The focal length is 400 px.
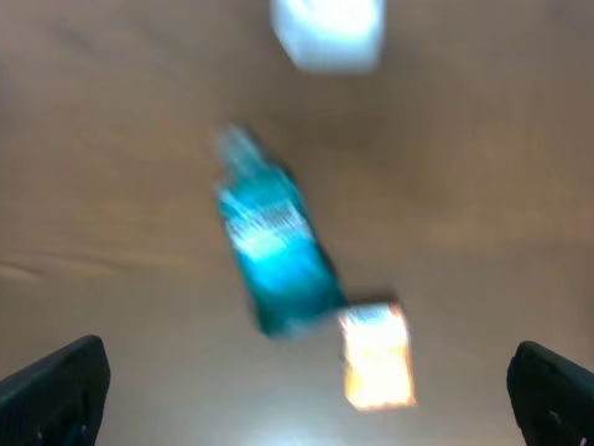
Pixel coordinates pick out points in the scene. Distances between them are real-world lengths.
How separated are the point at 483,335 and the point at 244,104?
1.065ft

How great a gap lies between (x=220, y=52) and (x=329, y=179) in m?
0.181

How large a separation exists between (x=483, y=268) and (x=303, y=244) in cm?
17.9

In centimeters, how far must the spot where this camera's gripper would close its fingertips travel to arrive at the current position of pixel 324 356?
28.0

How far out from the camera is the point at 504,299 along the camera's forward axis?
374 mm

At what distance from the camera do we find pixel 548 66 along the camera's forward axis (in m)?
0.435

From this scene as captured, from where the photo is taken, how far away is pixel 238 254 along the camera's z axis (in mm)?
350

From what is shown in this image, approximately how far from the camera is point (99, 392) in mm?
94

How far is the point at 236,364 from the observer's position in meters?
0.358

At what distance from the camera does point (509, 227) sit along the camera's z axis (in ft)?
1.281

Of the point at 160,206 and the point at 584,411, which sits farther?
the point at 160,206

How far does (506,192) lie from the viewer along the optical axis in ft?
1.308

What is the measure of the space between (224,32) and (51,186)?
236 millimetres

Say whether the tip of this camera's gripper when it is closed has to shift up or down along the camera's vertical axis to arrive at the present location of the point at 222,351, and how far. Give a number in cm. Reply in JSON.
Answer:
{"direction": "down", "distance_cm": 8.1}

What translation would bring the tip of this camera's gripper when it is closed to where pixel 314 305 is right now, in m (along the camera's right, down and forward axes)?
(0.013, 0.036, 0.246)

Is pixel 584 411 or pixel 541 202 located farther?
pixel 541 202

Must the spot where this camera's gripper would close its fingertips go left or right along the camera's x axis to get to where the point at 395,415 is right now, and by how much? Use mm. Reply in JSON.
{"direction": "right", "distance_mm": 85}

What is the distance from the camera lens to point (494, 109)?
16.57 inches

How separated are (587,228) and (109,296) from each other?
46.8 centimetres

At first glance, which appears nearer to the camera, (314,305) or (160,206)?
(314,305)

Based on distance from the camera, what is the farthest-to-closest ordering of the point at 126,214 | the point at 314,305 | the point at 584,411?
the point at 126,214 → the point at 314,305 → the point at 584,411

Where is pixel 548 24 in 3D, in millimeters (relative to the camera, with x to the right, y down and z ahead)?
(290, -229, 448)

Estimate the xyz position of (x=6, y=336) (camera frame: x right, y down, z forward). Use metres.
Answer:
(-0.256, 0.100, 0.361)

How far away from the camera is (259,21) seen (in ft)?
1.441

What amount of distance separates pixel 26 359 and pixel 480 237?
43.1 centimetres

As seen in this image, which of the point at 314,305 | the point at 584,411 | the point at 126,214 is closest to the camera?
the point at 584,411

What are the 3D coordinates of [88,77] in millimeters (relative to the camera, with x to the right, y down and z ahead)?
(-216, -151, 422)
